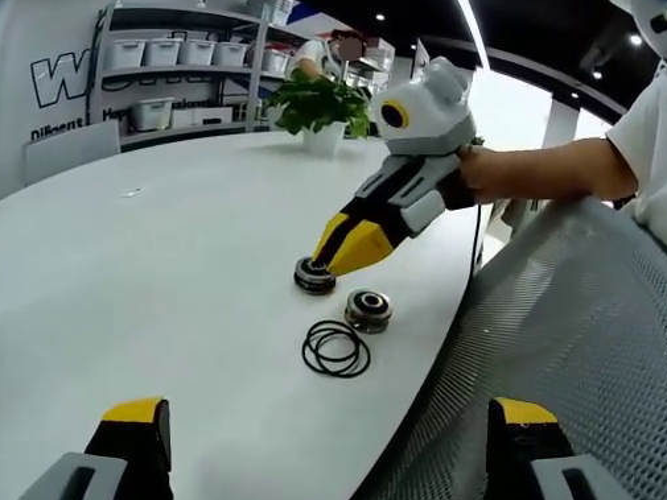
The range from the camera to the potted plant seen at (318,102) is 32.7 in.
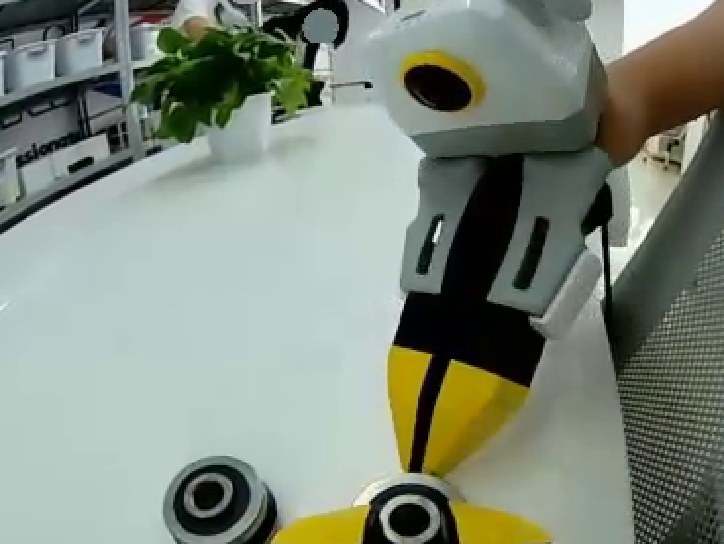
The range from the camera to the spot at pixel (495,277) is 5.7 in.
